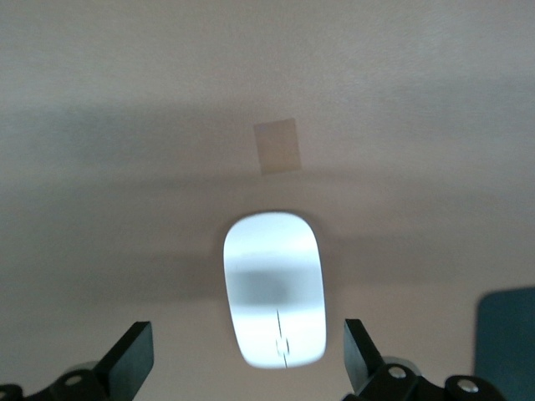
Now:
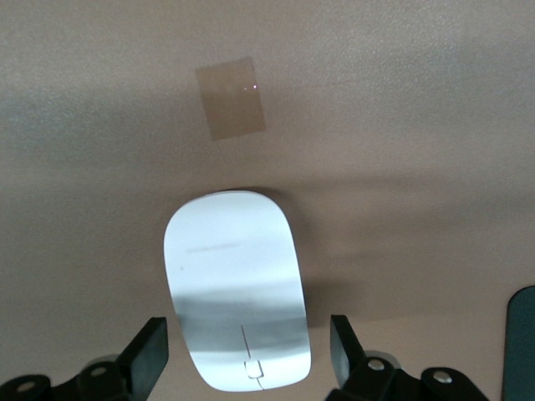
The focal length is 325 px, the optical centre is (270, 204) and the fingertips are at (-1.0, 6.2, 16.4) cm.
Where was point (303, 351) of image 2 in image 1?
[322, 334]
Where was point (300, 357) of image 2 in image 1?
[319, 338]
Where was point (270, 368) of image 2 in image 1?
[295, 346]
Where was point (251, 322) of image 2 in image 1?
[285, 309]
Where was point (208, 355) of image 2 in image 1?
[251, 334]
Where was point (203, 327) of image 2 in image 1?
[247, 308]
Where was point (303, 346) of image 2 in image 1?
[321, 326]
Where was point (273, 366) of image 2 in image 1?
[297, 344]
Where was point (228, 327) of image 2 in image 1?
[267, 313]
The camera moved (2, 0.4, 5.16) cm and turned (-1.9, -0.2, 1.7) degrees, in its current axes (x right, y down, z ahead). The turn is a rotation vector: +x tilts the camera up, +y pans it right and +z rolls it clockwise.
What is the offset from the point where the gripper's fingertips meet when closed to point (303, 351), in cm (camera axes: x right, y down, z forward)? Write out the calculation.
In image 1: (322, 334)
Lens distortion: small
Without the rotation = (322, 334) rotated by (1.9, 0.2, -1.7) degrees = (326, 320)
Disparity in y = 320 - 351 = -31 px
Pixels from centre = 320 - 204 = 116 px
Depth = (focal length * move down - pixels from centre * move ahead) / disparity = (325 * 0.4 - 116 * 5.16) / (-31) = (130 - 598.56) / (-31) = -468.56 / (-31) = 15.1 cm
Right of the camera = (x - centre x) * depth / focal length = (303 - 270) * 15.1 / 325 = 1.5 cm
Down from the camera = (y - centre y) * depth / focal length = (351 - 204) * 15.1 / 325 = 6.8 cm
Offset = (right, down, depth) - fingertips = (1.5, 6.8, 15.1) - (-1.0, 6.2, 16.4) = (2.5, 0.6, -1.3) cm
Between the fingers? maybe
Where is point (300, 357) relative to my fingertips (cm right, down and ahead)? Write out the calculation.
In image 1: (319, 338)
Lens distortion: small
Without the rotation = (319, 338) rotated by (1.9, 0.2, -1.7) degrees = (323, 324)
Disparity in y = 324 - 357 = -33 px
Pixels from centre = 324 - 204 = 120 px
Depth = (focal length * move down - pixels from centre * move ahead) / disparity = (325 * 0.4 - 120 * 5.16) / (-33) = (130 - 619.2) / (-33) = -489.2 / (-33) = 14.8 cm
Right of the camera = (x - centre x) * depth / focal length = (300 - 270) * 14.8 / 325 = 1.4 cm
Down from the camera = (y - centre y) * depth / focal length = (357 - 204) * 14.8 / 325 = 7.0 cm
Offset = (right, down, depth) - fingertips = (1.4, 7.0, 14.8) - (-1.0, 6.2, 16.4) = (2.4, 0.8, -1.6) cm
Between the fingers? maybe
